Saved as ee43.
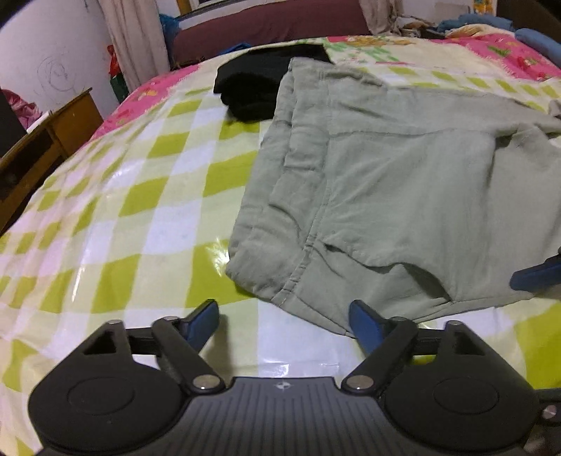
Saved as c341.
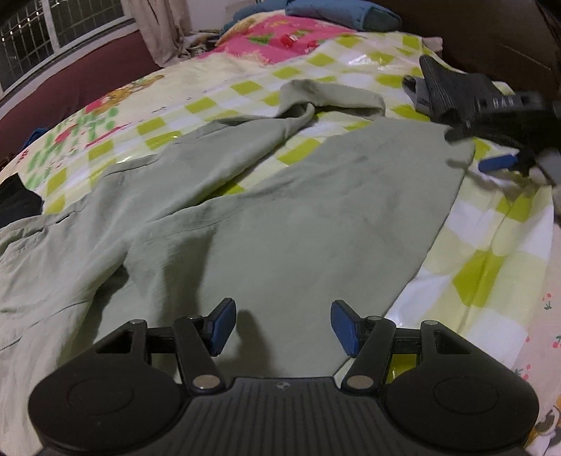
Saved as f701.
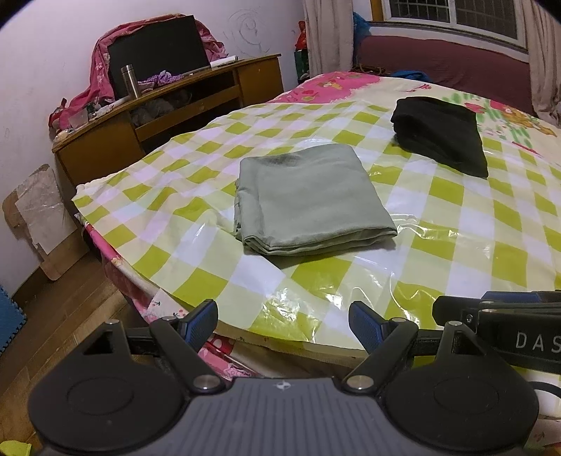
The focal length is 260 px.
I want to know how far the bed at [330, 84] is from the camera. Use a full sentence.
Relative to the camera, the bed at [330, 84] sits at a depth of 100.3 centimetres.
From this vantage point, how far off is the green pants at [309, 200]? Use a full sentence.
The depth of the green pants at [309, 200] is 36.0 centimetres.
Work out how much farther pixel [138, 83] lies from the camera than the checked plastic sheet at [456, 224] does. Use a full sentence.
The extra depth of pixel [138, 83] over the checked plastic sheet at [456, 224] is 74.1 centimetres.
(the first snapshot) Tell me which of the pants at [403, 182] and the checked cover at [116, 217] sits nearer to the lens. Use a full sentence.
Between the pants at [403, 182] and the checked cover at [116, 217], the one that comes first in depth is the pants.
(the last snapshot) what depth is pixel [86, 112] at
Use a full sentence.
Pixel [86, 112] is at a depth of 87.7 centimetres.
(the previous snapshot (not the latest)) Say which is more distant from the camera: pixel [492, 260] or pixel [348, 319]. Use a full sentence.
Of the two, pixel [492, 260] and pixel [348, 319], the farther is pixel [492, 260].
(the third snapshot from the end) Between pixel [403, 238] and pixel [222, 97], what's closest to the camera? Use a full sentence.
Between pixel [403, 238] and pixel [222, 97], the one closer to the camera is pixel [403, 238].
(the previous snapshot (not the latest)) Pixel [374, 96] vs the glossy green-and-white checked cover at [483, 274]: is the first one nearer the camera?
no
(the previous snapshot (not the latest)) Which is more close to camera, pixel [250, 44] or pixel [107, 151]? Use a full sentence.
Of pixel [107, 151] and pixel [250, 44], the one nearer the lens is pixel [107, 151].
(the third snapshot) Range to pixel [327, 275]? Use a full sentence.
The depth of pixel [327, 275] is 28.6 centimetres.
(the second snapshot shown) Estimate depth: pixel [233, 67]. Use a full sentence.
Pixel [233, 67] sits 58.9 centimetres from the camera.
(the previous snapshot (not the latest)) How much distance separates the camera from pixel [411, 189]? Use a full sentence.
Along the camera's viewing axis, pixel [411, 189] is 23.1 centimetres out.
